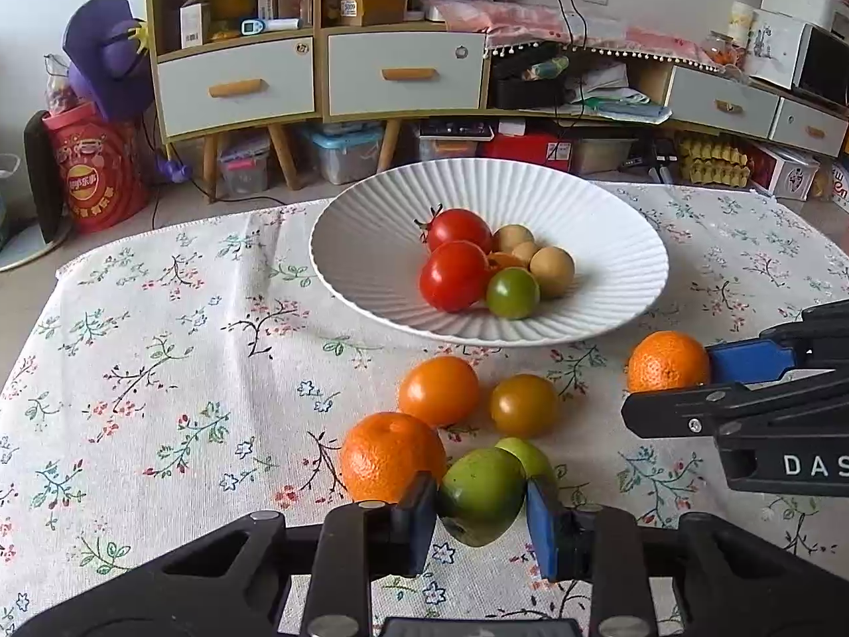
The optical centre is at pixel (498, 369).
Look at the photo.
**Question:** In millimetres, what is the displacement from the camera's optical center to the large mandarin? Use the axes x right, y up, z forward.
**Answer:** (-33, -31, 176)

